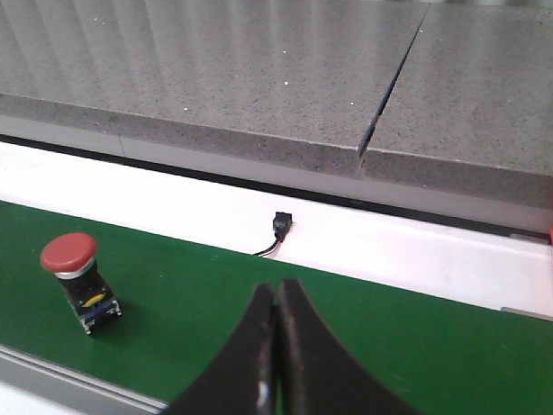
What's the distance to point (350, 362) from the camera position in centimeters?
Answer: 7.7cm
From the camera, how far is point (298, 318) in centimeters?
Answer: 9.3cm
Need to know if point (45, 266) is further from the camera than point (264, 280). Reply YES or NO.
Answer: NO
